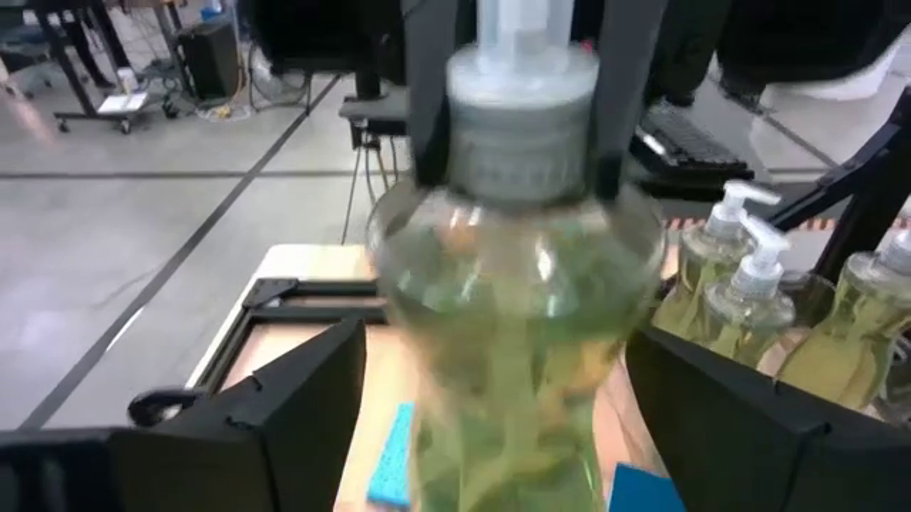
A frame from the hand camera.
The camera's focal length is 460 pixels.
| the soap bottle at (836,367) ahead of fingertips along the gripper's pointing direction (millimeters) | 243 |
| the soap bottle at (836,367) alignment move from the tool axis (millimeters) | right: 315 and down: 166 |
